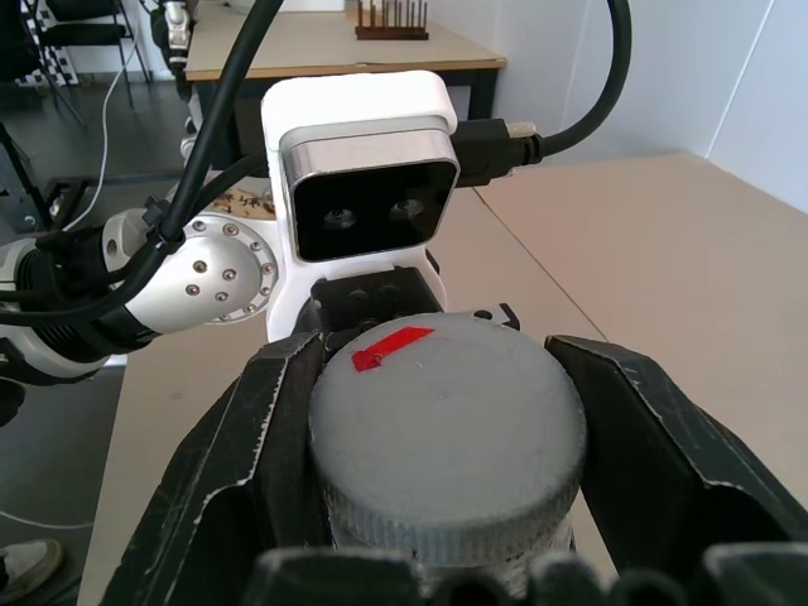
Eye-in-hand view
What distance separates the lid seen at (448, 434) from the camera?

77 mm

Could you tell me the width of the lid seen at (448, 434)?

42 mm

